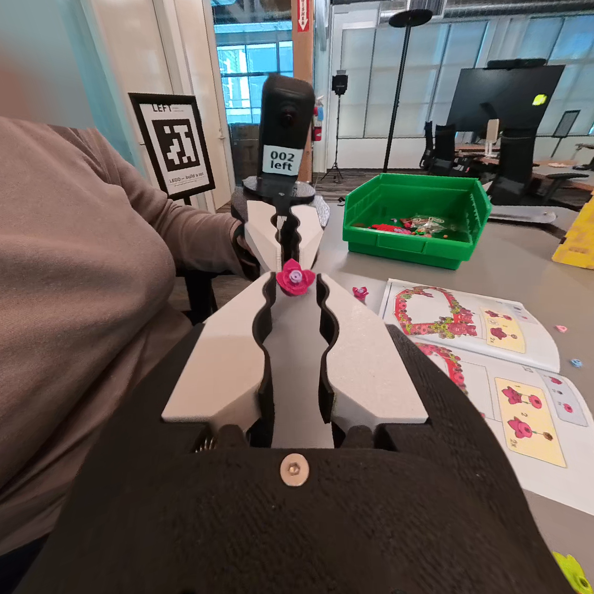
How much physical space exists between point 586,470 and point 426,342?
13.3 centimetres

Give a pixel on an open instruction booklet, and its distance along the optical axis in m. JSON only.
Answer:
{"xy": [482, 353], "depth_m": 0.258}

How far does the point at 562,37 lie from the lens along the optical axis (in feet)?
14.454

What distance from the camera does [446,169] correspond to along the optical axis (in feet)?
10.314

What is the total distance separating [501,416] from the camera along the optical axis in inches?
7.92

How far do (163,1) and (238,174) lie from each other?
2374mm

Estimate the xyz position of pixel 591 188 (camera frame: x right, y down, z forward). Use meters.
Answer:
(1.954, -0.722, 1.654)

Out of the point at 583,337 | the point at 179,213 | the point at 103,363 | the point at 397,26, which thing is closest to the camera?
the point at 103,363

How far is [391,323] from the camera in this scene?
0.950 feet

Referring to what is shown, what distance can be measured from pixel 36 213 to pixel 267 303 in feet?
0.632

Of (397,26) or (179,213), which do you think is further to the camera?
(397,26)

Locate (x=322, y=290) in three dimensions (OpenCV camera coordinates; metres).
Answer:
(0.012, -0.003, 0.120)

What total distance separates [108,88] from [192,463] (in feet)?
9.214

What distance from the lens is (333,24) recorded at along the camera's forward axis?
456.5cm

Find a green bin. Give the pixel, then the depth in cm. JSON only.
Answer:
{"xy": [414, 218], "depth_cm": 58.3}

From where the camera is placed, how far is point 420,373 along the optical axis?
75 millimetres

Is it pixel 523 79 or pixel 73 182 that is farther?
pixel 523 79

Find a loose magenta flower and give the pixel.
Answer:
(360, 291)

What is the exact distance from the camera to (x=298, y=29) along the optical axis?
7.134ft

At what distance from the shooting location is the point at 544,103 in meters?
4.449
